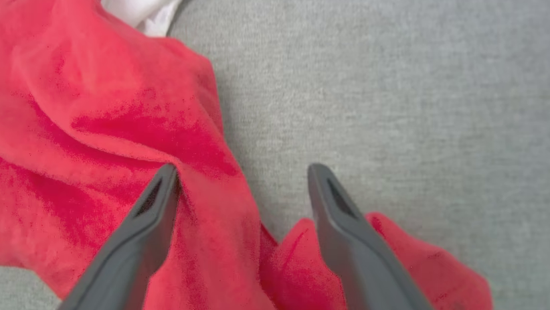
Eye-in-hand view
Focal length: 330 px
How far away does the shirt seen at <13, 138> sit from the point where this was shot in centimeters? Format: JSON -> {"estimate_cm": 14.1}
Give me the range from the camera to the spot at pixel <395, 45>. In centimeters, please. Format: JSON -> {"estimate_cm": 16.0}
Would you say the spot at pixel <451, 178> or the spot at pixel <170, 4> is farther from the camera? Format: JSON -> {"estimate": "spot at pixel <170, 4>"}
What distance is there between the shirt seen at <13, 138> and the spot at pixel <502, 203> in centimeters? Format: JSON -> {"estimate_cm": 21.7}
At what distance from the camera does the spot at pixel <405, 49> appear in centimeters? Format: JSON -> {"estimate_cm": 15.9}
